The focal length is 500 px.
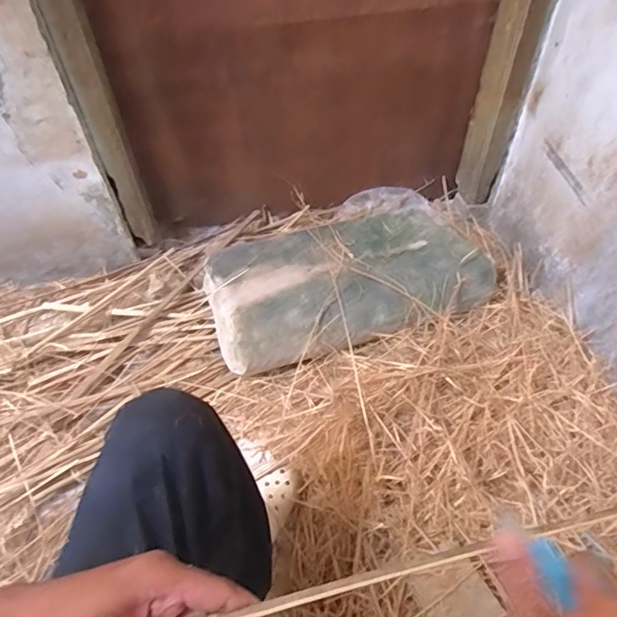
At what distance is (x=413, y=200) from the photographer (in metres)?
1.349

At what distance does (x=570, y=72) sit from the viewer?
94.8cm

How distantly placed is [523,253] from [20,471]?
3.794 ft

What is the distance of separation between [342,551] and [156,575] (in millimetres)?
577

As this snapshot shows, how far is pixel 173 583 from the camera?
286 mm

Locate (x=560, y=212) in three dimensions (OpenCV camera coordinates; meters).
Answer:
(0.521, -0.199, 1.033)

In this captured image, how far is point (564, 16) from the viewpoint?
931 millimetres

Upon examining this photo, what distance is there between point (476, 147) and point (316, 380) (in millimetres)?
718

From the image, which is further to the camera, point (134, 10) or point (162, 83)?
point (162, 83)

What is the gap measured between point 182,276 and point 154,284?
0.243 ft

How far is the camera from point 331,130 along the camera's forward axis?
1219 mm

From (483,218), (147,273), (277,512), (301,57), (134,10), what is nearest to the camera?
(277,512)

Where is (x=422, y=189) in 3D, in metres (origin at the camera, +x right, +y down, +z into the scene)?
(0.306, -0.320, 1.347)

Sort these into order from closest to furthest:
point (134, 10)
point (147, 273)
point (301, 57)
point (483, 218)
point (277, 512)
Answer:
1. point (277, 512)
2. point (134, 10)
3. point (301, 57)
4. point (147, 273)
5. point (483, 218)

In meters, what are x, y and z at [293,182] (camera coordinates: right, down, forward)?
(-0.038, -0.330, 1.306)

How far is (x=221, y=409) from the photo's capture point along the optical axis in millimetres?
1016

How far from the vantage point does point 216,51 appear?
1.034m

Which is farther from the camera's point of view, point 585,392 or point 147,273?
point 147,273

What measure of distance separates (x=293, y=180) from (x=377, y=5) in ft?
1.452

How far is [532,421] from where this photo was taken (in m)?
0.886

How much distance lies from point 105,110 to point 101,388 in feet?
1.795

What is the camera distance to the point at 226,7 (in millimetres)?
970

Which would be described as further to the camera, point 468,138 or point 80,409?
point 468,138
